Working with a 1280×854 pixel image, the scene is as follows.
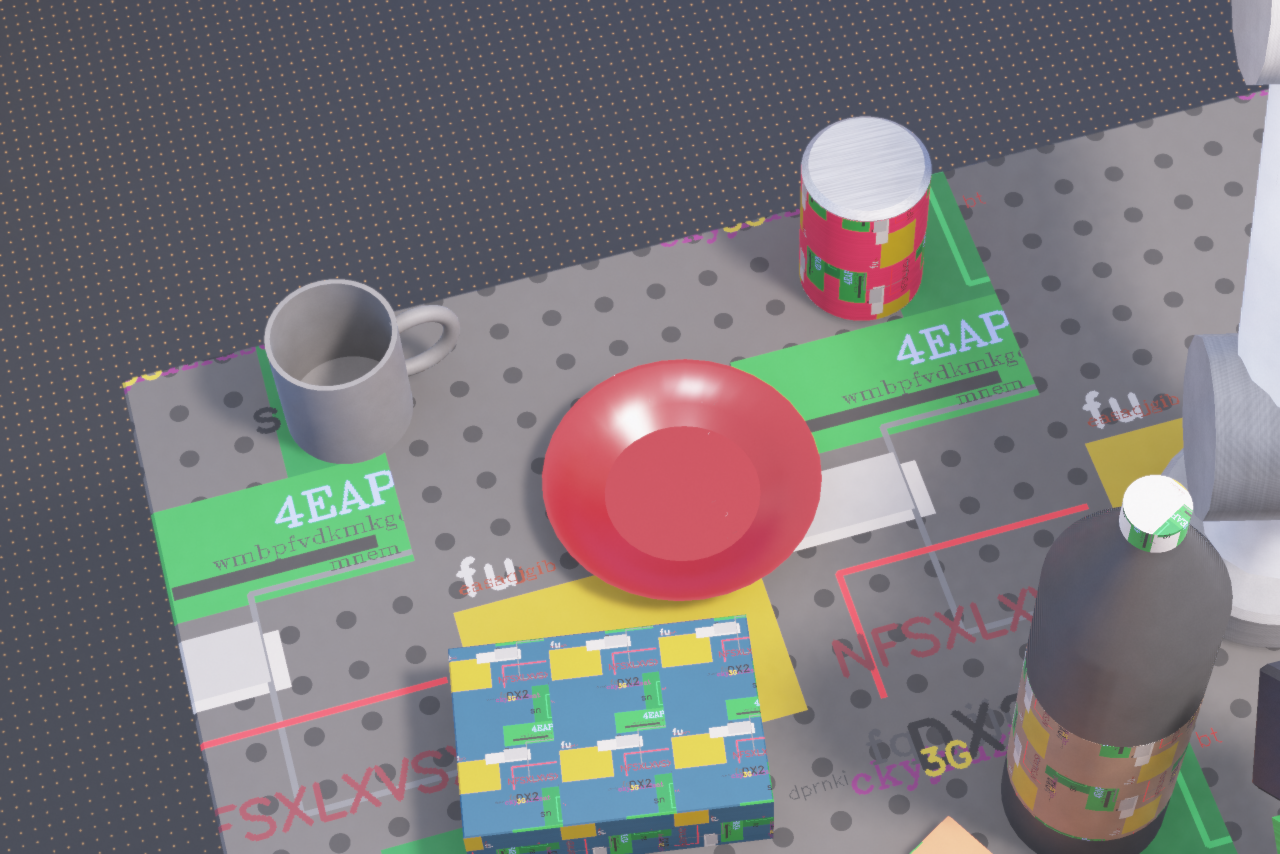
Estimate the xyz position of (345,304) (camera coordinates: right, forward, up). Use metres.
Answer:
(-0.170, 1.536, 0.071)

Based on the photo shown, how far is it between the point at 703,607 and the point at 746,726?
0.365 ft

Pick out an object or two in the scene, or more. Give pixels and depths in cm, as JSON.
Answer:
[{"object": "mug", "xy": [341, 351], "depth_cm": 157.8}, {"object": "box", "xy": [612, 741], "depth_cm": 139.6}]

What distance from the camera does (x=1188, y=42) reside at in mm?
2564

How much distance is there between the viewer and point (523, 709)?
1407mm

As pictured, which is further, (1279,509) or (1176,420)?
(1176,420)

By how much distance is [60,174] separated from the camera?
8.306 ft

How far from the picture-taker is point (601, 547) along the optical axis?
1.50m

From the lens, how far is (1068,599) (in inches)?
47.55

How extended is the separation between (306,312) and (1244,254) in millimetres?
561

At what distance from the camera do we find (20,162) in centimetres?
254.1

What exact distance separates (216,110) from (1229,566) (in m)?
1.38

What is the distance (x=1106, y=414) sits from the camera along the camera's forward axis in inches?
60.91

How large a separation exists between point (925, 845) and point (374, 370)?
1.312 ft

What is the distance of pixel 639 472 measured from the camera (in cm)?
153.4

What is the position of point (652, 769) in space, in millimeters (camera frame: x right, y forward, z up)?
(7, 1386, -178)

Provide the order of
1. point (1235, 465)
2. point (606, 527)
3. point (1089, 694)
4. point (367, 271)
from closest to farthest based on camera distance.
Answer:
1. point (1089, 694)
2. point (1235, 465)
3. point (606, 527)
4. point (367, 271)

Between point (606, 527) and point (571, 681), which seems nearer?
point (571, 681)
